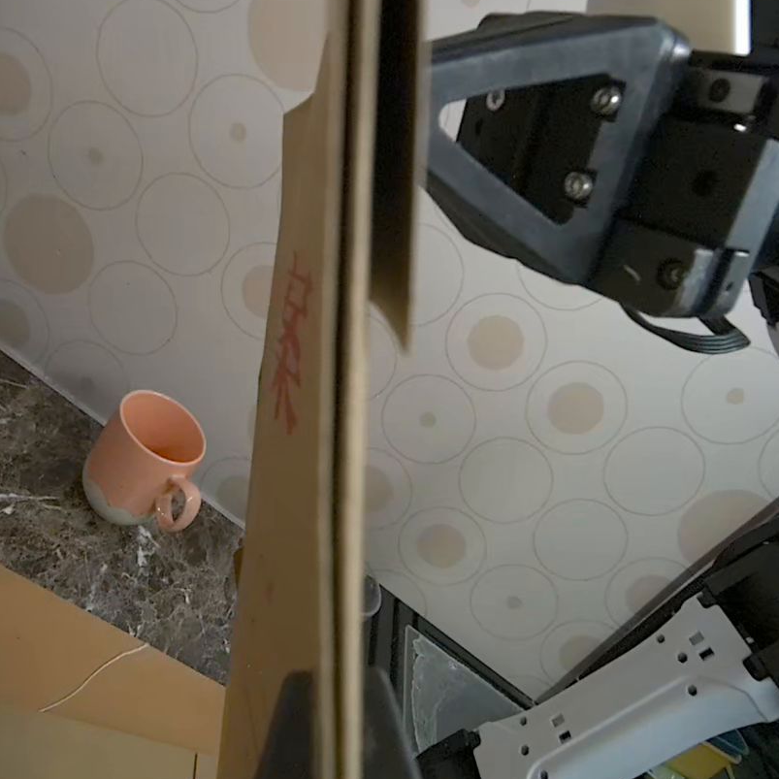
Q1. Want the pink mug farther from the image centre? Push it from which side, left or right?
A1. right

Q2. Would tapping the pink mug from the left move it closer to the middle of the image?
A2. yes

